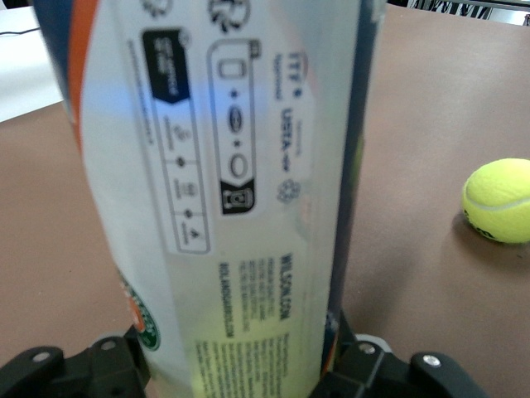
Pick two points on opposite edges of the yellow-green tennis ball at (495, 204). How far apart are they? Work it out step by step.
Physical size ≈ 6.5 cm
Opposite edges: (495, 160), (495, 240)
Apparent size = 240 - 160 = 80 px
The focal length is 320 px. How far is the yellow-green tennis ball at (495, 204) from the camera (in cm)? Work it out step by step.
Depth = focal length * physical size / apparent size = 320 * 6.5 / 80 = 26.0 cm
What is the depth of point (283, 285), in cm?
8.1
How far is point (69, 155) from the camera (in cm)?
34.7
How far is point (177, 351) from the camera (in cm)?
8.9
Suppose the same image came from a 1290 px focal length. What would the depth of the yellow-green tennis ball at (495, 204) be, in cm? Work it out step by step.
Depth = focal length * physical size / apparent size = 1290 * 6.5 / 80 = 104.8 cm
